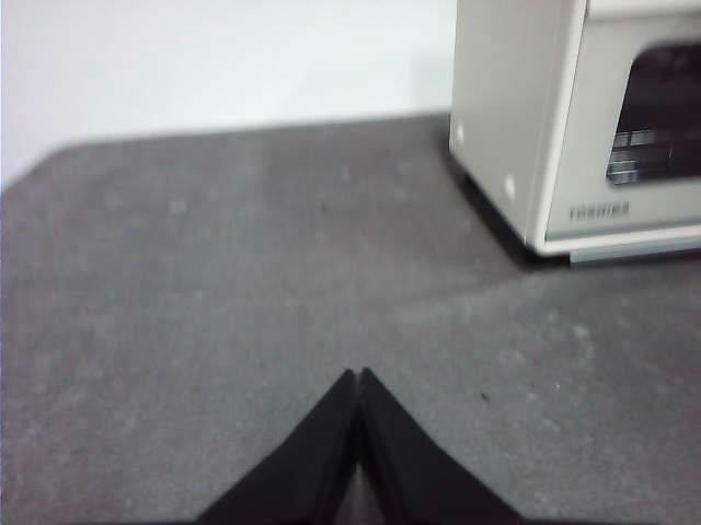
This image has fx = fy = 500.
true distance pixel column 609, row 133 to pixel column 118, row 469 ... 12.8 inches.
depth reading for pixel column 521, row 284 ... 13.9 inches.
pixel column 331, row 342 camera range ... 12.4 inches.
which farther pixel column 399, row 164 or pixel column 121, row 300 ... Pixel column 399, row 164.
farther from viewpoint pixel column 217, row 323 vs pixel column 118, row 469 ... Pixel column 217, row 323.
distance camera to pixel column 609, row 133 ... 11.8 inches.
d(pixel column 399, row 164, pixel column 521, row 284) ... 9.9 inches.
